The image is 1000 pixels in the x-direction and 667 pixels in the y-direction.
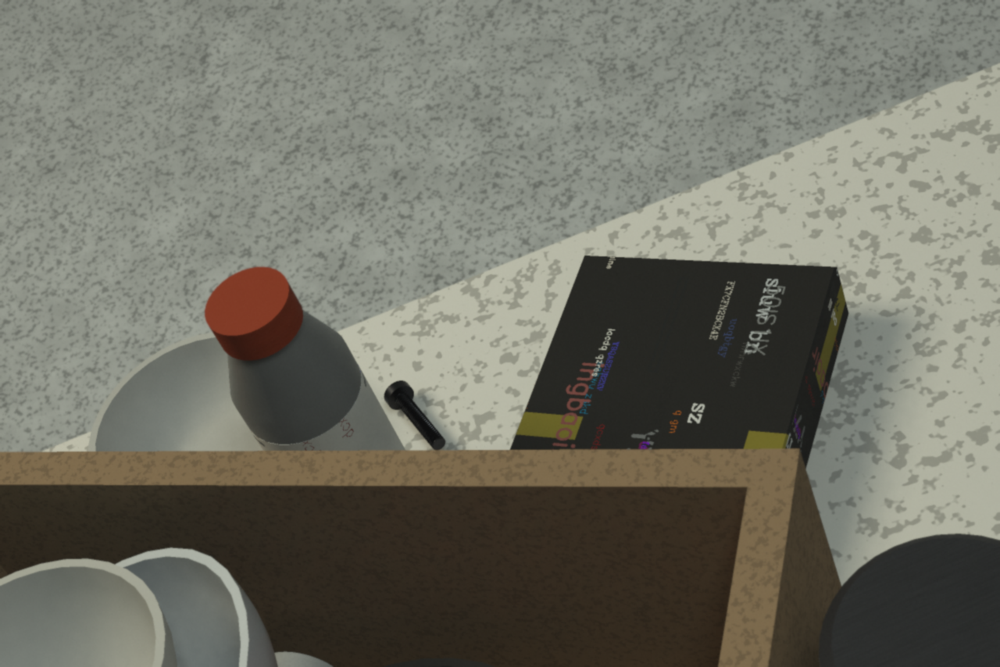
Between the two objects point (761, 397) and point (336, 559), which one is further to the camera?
point (761, 397)

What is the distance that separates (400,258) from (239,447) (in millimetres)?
1208

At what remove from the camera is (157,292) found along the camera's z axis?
6.696 ft

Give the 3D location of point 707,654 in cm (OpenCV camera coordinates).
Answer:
(6.6, 10.2, 60.8)

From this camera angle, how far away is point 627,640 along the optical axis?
612mm

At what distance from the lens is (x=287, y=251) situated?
2021 mm

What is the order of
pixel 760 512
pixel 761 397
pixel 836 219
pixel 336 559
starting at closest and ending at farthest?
1. pixel 760 512
2. pixel 336 559
3. pixel 761 397
4. pixel 836 219

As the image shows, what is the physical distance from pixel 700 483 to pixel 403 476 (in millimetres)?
91

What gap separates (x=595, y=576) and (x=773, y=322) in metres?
0.147

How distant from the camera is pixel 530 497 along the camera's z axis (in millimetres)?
558

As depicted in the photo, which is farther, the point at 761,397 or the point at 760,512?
the point at 761,397

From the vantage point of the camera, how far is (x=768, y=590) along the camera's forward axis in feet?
1.664

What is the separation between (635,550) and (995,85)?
306mm

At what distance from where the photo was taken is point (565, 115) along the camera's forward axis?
203.0cm

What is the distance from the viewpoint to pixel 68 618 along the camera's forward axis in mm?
610

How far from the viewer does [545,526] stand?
0.569 meters

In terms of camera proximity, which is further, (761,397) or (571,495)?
(761,397)

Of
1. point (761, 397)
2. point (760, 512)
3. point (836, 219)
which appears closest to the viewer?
point (760, 512)

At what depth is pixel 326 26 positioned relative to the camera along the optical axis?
7.409 ft

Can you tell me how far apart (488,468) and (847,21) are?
4.987 ft

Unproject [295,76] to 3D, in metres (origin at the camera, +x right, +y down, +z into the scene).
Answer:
(-0.235, -0.296, 2.213)

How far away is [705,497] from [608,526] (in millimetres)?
36

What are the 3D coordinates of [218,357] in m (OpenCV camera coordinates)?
(-0.114, 0.010, 0.774)
